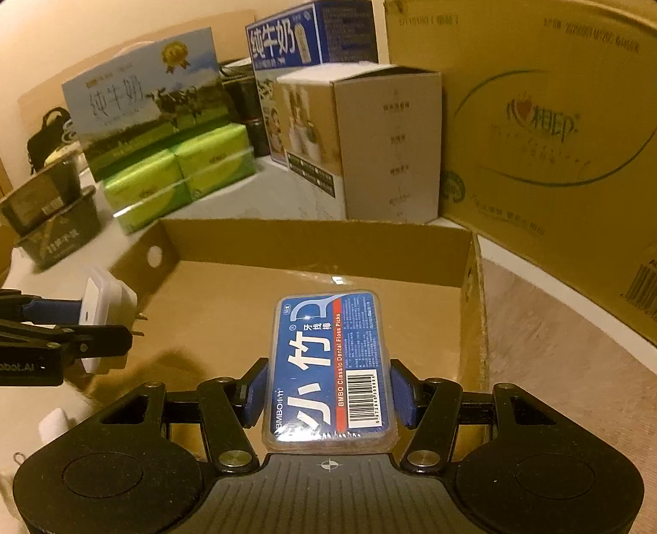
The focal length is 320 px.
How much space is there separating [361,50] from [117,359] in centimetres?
42.6

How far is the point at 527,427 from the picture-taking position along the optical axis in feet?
0.192

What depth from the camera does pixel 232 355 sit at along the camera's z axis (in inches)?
10.12

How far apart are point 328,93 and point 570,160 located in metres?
0.216

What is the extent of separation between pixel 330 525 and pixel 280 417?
6.9cm

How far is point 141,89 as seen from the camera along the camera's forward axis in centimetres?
40.8

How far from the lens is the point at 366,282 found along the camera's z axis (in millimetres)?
303

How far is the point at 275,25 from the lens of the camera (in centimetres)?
36.9

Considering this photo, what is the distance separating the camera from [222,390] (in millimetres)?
87

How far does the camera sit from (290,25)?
1.134 feet

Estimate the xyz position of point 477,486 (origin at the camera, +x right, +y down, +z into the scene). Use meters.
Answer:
(0.027, 0.039, 0.044)

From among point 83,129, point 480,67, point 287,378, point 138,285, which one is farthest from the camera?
point 83,129

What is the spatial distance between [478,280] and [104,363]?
0.240 meters

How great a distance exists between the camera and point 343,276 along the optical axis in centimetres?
31.3

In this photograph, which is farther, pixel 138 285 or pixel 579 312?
pixel 138 285

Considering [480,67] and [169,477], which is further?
[480,67]

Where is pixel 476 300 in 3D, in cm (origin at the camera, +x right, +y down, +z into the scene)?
(10.0, 2.2, 20.2)

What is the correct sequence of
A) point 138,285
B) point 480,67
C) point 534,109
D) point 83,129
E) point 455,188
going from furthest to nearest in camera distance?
point 83,129 > point 455,188 > point 138,285 > point 480,67 > point 534,109

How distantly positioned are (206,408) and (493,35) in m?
0.334

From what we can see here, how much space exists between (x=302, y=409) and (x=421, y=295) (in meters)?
0.201

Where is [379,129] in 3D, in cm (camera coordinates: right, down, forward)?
(4.7, -12.6, 27.4)

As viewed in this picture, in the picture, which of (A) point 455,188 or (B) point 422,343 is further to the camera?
(A) point 455,188

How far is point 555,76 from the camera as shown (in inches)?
7.12
